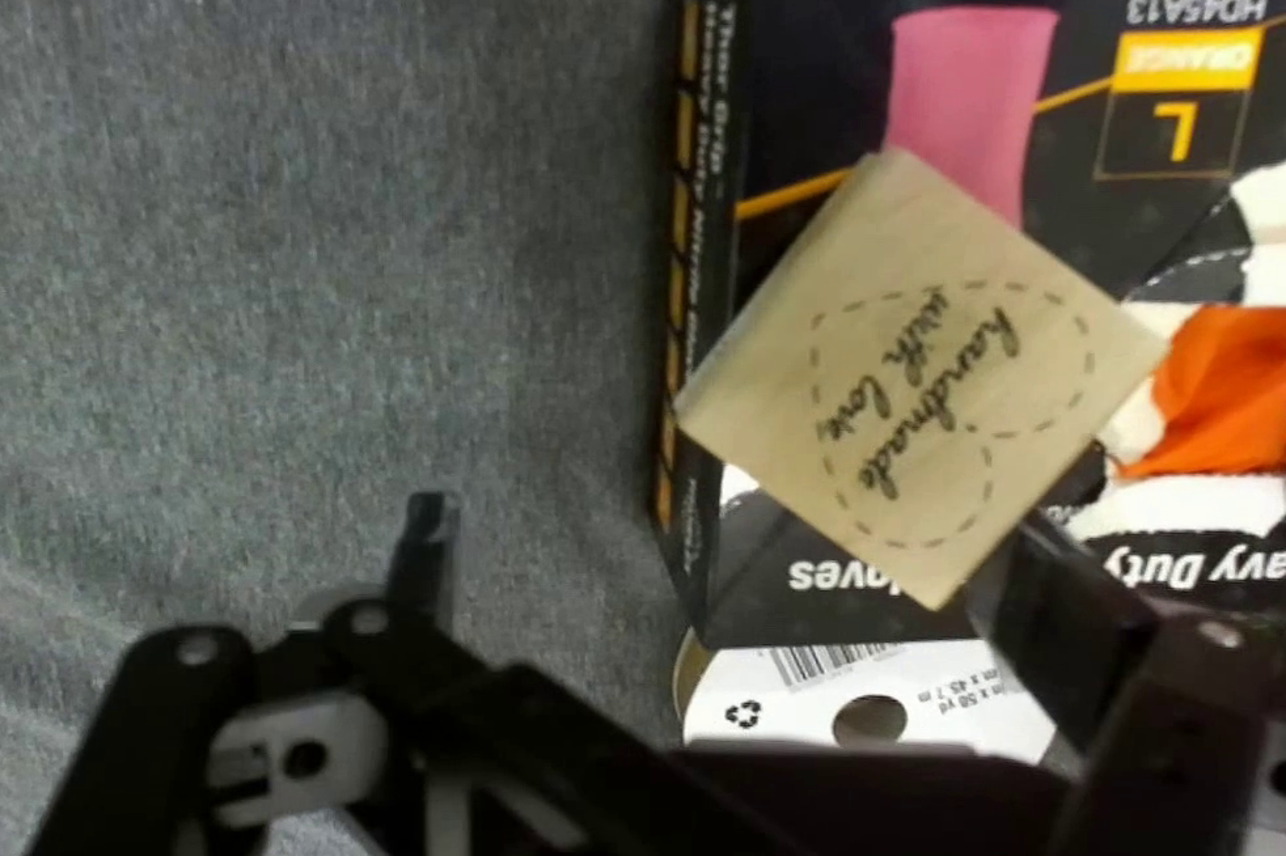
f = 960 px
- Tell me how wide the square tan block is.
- 5.6 cm.
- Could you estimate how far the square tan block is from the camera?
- 15.4 cm.
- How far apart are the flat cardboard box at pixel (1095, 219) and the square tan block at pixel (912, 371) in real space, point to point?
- 4.3 cm.
